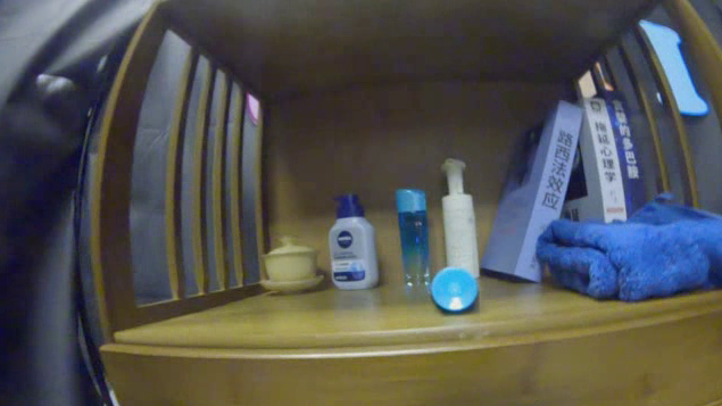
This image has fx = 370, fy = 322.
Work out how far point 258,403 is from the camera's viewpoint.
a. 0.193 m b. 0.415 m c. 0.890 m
a. 0.193 m
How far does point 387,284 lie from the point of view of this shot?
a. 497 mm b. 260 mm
a. 497 mm
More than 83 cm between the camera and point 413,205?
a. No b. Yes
a. No
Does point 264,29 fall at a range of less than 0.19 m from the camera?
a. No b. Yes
a. No
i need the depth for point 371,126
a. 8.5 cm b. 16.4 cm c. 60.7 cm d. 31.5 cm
c. 60.7 cm
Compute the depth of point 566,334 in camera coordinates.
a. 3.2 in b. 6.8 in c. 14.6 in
b. 6.8 in
